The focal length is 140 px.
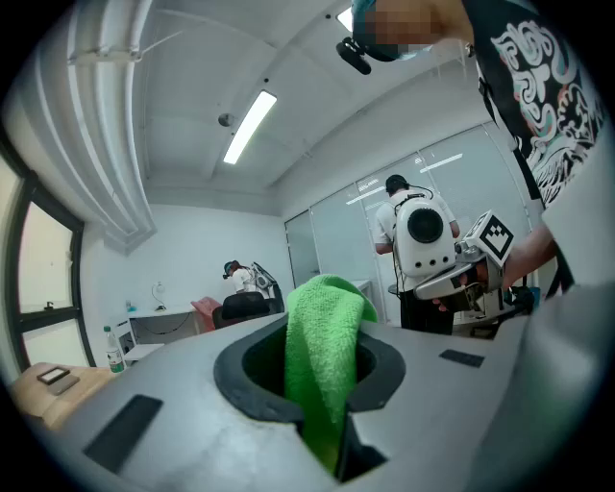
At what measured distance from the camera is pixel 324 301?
0.300ft

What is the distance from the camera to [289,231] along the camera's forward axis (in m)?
3.546

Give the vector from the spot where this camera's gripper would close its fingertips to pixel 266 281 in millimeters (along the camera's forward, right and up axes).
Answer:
(1776, -565, -428)

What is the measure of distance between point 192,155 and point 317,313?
3.169m

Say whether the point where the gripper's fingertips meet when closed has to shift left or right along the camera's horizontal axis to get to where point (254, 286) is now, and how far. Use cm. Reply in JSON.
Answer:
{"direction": "left", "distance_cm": 71.5}

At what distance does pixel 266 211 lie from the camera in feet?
11.215

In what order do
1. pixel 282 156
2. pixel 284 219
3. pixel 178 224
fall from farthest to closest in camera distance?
pixel 284 219, pixel 282 156, pixel 178 224

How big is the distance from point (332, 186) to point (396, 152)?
1.244 metres

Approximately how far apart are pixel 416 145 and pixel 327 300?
2.560 metres

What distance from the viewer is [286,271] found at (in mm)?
3427

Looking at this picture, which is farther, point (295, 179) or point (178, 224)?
point (295, 179)

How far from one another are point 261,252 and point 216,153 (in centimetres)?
213.0

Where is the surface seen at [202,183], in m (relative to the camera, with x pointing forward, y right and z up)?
(2.433, -2.144, 1.270)

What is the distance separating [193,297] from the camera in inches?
75.87

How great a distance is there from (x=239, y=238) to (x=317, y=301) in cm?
304.9

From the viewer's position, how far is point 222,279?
2.357m

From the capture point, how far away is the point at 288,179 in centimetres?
341.4

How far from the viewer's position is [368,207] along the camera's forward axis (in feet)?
7.057

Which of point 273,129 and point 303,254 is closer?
point 273,129

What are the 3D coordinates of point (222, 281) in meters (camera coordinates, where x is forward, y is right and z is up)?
(2.349, -1.534, -0.641)

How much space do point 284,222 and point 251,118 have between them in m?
2.497

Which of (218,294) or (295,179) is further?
(295,179)

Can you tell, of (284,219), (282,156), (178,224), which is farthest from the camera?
(284,219)

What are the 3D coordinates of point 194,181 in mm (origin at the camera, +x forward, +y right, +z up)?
(2325, -2262, 1287)

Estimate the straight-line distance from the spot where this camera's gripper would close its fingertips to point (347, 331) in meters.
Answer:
0.037

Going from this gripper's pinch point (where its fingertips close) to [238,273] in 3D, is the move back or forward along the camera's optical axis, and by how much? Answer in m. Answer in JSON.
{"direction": "forward", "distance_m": 1.711}

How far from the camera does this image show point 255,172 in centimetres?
303.2
